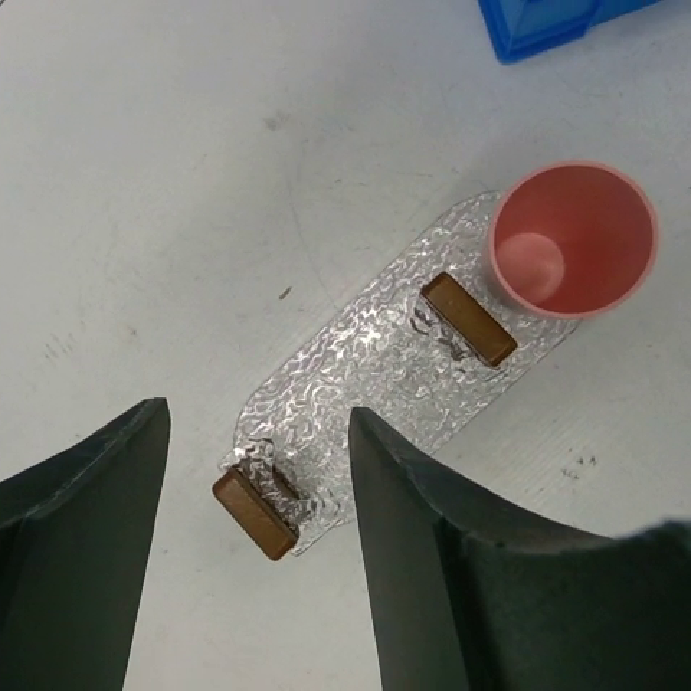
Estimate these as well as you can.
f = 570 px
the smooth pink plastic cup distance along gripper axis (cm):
19.9
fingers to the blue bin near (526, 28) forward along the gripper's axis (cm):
30.1
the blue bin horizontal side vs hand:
right
